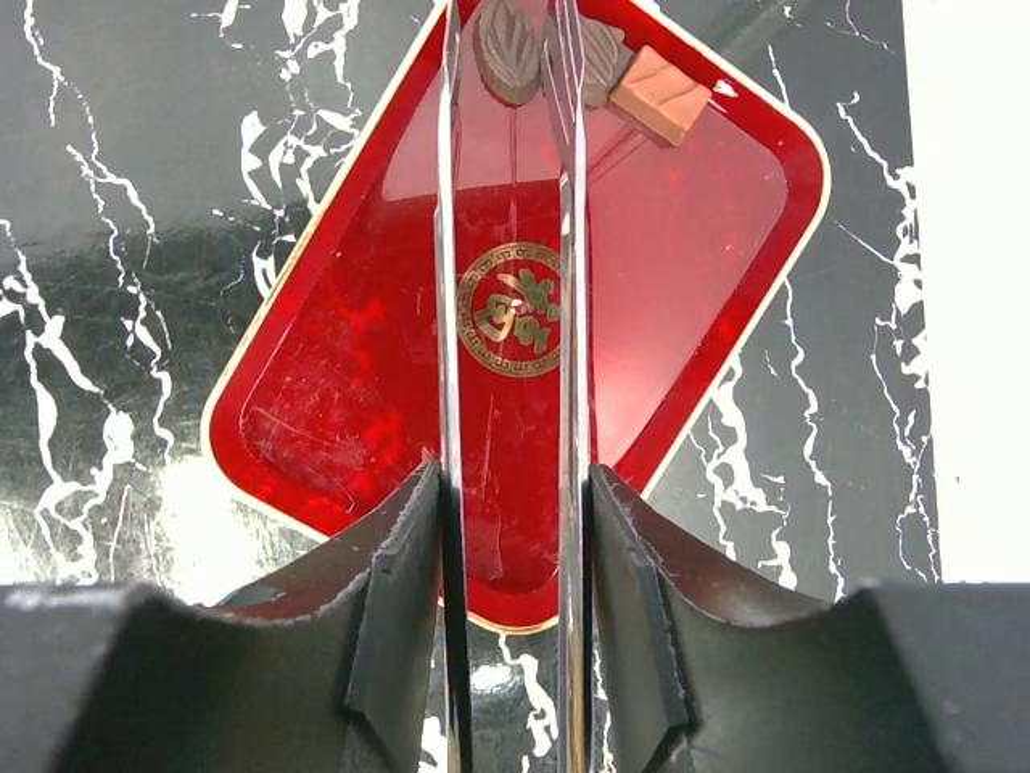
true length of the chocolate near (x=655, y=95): 1.3 inches.
